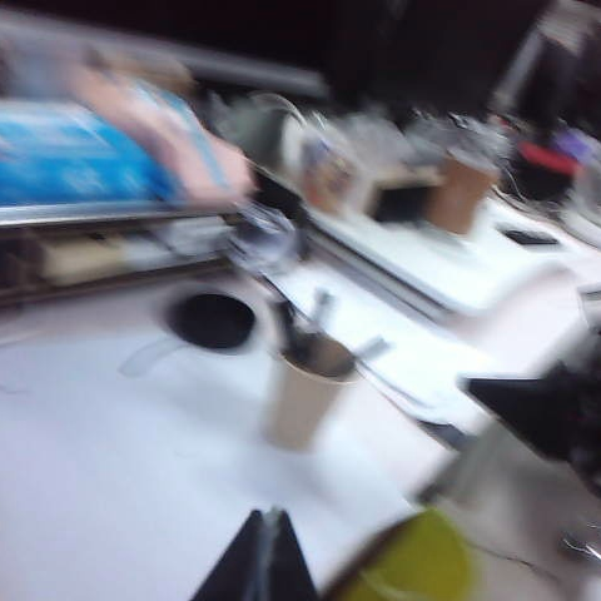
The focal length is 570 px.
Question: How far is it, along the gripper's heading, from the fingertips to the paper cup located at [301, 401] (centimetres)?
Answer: 31.4cm.

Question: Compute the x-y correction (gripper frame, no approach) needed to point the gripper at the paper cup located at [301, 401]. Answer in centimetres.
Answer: Left by 1.6cm, then down by 22.6cm.

